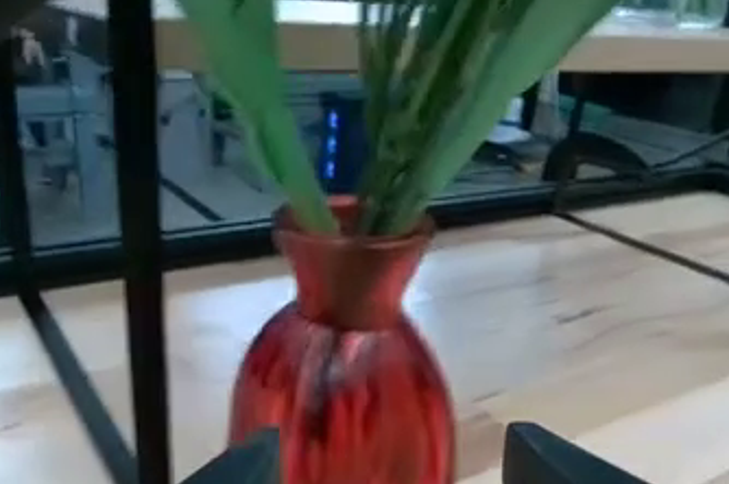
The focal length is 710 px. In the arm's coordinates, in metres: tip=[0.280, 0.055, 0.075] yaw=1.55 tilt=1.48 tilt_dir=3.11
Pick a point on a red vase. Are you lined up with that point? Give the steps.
Red vase: pixel (354, 458)
Where the gripper would land if lowered straight down: below the picture
Error right in the picture ≈ -0.002 m
Error up in the picture ≈ 0.044 m
Picture right, in the arm's axes = (cos(yaw), sin(yaw)) = (cos(1.55), sin(1.55)) = (0.021, 1.000)
Picture up, in the arm's axes = (-sin(yaw), cos(yaw)) = (-1.000, 0.021)
Move = error right × picture right + error up × picture up = -0.002 × (0.021, 1.000) + 0.044 × (-1.000, 0.021) = (-0.044, -0.001) m
Goal = tip + move = (0.280, 0.055) + (-0.044, -0.001) = (0.236, 0.054) m
Distance to move = √((-0.044)² + (-0.001)²) = 0.044 m
Lined up (within 0.02 m)? 0.044 ≥ 0.02, so no
